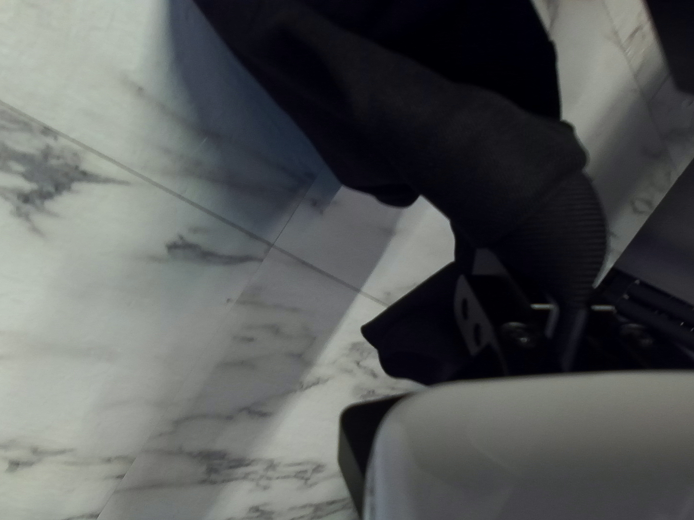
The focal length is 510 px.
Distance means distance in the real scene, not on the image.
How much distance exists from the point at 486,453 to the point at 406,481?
1.2cm

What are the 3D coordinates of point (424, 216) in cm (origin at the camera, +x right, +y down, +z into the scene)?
(6.4, -3.6, 43.1)

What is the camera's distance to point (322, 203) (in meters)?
0.36

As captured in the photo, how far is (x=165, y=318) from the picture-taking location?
1.082ft

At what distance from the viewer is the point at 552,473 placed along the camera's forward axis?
2.66 inches

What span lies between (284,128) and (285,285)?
4.62 inches

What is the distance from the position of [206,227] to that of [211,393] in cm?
14.0

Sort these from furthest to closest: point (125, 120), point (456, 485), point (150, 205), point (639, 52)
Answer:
point (639, 52) > point (150, 205) > point (125, 120) > point (456, 485)

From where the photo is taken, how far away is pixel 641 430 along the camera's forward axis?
74 mm

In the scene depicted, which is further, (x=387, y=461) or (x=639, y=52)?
(x=639, y=52)

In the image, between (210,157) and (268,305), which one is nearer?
(210,157)

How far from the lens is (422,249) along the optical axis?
1.468 ft

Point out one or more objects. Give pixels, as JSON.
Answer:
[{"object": "shirt", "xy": [474, 144]}]

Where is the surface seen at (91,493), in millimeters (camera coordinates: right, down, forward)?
(-188, 172, 358)

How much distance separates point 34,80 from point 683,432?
274 mm

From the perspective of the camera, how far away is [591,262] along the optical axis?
135 millimetres

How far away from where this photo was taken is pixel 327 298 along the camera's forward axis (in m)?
0.41

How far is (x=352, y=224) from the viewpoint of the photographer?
389 mm
